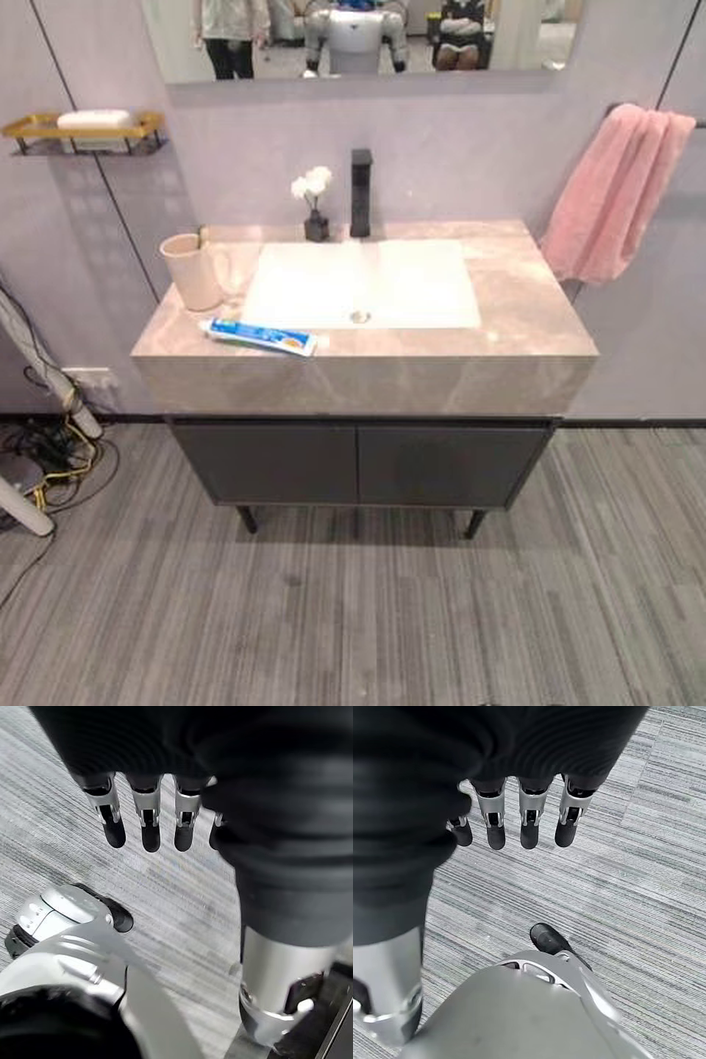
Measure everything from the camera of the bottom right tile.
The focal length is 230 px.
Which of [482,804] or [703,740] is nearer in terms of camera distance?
[482,804]

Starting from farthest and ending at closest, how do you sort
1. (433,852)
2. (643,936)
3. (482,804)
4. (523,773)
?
(643,936)
(482,804)
(523,773)
(433,852)

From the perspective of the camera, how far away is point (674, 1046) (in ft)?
1.698

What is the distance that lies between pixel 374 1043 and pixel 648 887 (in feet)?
2.704

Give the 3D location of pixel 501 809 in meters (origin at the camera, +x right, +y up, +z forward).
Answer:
(-0.020, 0.052, 0.167)

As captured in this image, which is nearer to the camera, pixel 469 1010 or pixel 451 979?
pixel 469 1010

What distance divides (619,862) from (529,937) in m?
0.286

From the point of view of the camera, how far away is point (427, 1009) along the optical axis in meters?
0.581

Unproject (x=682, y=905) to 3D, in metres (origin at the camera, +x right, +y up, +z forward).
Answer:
(0.348, -0.052, 0.561)

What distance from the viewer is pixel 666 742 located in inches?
24.41

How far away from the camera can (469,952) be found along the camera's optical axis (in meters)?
0.592

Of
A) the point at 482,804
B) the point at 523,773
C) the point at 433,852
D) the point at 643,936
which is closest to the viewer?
the point at 433,852

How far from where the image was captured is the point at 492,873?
0.616m

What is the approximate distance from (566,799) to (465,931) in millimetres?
524

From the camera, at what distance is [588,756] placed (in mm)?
89

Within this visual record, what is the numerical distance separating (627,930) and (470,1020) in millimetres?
523

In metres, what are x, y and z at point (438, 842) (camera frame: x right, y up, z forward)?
(-0.024, 0.011, 0.060)

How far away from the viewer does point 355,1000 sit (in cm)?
6.2

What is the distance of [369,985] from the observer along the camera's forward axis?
61 mm

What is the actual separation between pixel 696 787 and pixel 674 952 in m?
0.392

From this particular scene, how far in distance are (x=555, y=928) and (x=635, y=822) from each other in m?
0.325

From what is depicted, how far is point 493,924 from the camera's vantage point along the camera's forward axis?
596 mm

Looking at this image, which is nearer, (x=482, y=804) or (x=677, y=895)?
(x=482, y=804)
